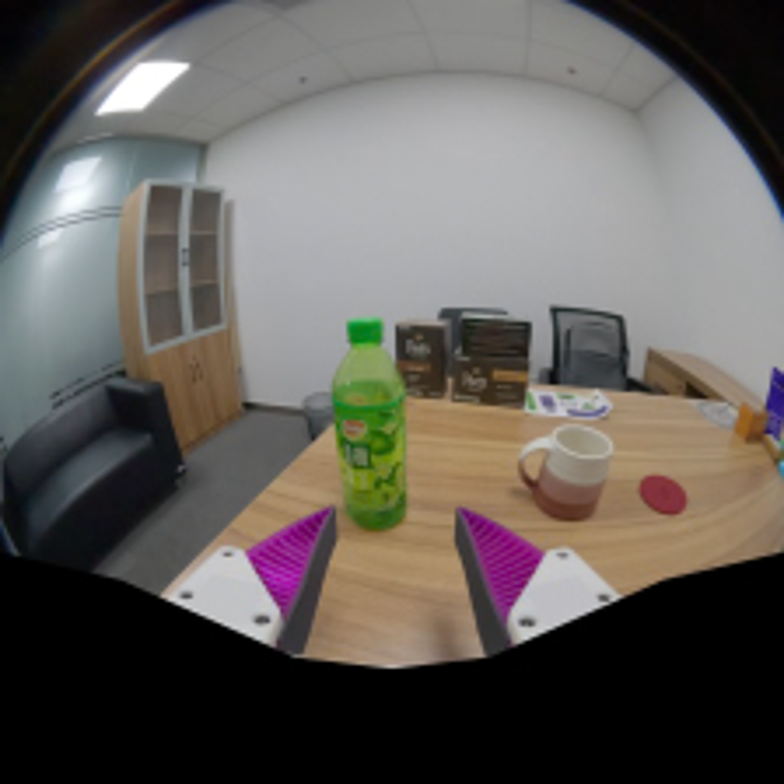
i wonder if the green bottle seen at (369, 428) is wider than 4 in No.
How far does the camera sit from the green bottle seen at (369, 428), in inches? 9.4 in.
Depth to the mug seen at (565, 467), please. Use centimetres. 24.9 cm.
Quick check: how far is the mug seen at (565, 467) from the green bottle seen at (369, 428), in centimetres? 18.6 cm.
